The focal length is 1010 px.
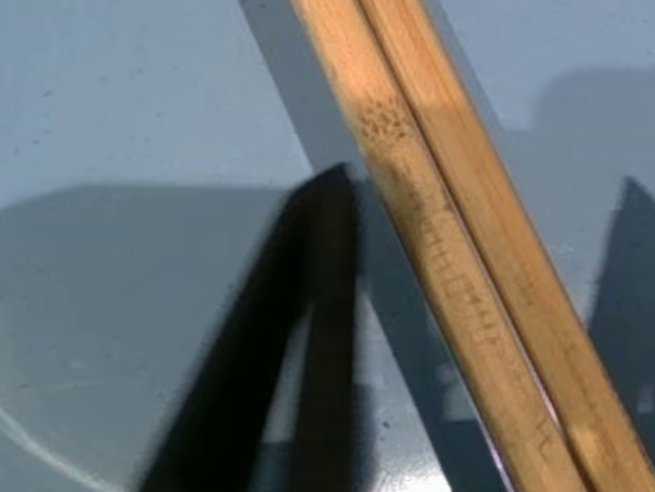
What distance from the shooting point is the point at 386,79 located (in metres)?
0.104

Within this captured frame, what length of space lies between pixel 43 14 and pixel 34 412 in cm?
6.4

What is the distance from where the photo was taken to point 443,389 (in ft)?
0.471

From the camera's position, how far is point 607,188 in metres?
0.154

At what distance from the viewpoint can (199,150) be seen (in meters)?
0.161

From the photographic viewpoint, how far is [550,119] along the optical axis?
0.518 ft

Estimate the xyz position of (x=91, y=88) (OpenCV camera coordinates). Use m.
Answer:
(-0.036, -0.025, 0.164)

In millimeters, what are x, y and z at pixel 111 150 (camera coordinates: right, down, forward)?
(-33, -15, 161)

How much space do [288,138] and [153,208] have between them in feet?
0.077

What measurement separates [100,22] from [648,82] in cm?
8.9

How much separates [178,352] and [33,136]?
0.041 meters

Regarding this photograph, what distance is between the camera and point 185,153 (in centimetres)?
16.1

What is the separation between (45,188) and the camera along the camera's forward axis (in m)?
0.158

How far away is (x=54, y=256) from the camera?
0.155 meters

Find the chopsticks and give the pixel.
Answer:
(413, 131)
